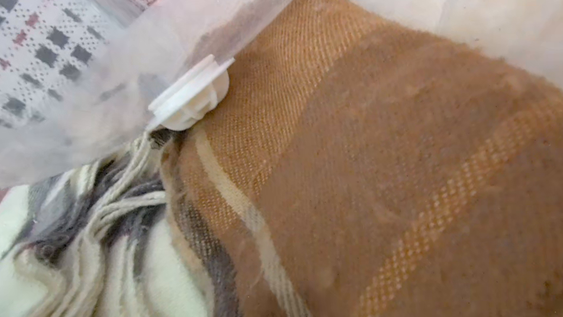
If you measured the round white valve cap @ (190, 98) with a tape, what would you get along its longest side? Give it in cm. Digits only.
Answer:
4.7
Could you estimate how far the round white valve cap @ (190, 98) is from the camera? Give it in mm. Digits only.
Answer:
187
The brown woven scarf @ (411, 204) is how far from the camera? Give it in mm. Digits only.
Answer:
105
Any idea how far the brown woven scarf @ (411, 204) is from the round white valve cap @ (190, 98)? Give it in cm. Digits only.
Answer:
12.5
